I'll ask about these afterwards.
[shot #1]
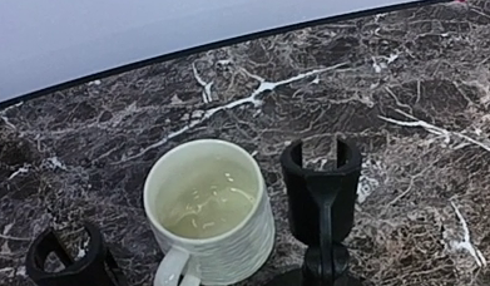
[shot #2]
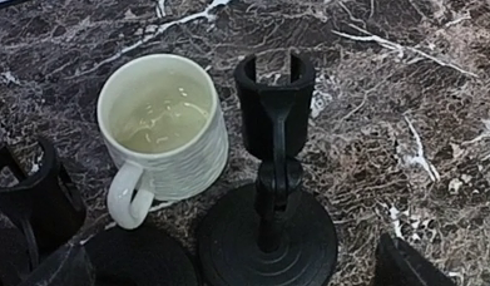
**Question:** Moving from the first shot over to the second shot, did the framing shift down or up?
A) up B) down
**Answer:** B)

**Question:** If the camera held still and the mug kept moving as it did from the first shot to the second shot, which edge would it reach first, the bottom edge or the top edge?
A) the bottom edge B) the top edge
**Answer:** B)

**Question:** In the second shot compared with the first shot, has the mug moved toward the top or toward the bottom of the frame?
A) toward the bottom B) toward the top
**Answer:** B)

